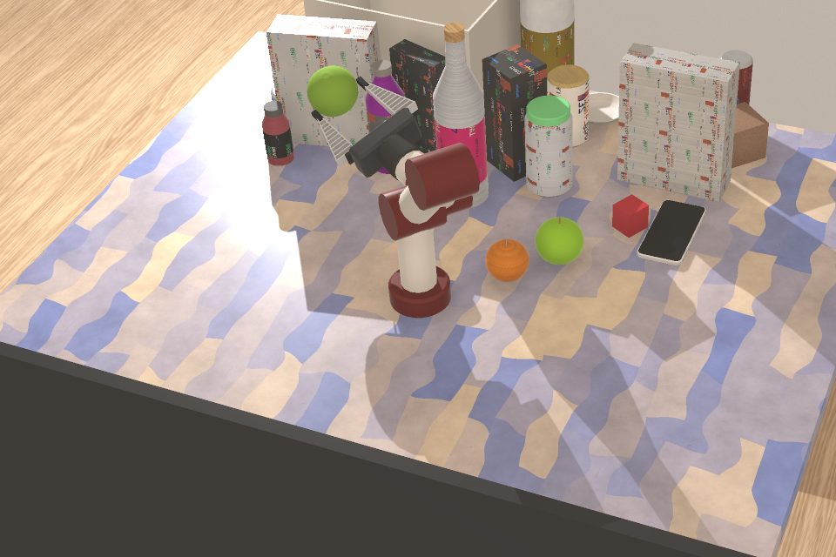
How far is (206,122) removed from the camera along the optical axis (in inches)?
99.97

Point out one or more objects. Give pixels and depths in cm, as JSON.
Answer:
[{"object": "bottle", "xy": [277, 135], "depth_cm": 238.6}]

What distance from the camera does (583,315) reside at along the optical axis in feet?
6.862

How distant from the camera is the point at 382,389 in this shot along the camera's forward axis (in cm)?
200.5

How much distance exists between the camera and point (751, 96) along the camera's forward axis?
9.285 feet

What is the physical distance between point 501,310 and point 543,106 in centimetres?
33.8

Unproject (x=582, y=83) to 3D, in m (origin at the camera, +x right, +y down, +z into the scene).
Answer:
(0.259, -0.308, 2.333)

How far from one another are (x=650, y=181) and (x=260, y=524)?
2.852 ft

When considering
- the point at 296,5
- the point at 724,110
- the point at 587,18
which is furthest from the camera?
the point at 296,5

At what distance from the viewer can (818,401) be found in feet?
6.334

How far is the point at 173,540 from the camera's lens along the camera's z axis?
1.919 metres

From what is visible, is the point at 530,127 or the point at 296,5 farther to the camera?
the point at 296,5

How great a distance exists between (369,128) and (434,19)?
12.27 inches

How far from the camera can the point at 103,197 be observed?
7.847 ft

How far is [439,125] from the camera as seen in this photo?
222.0 centimetres

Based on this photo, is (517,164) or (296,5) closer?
(517,164)

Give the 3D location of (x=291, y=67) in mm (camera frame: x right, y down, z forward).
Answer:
(-203, -339, 2372)

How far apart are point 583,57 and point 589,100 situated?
47.1 cm
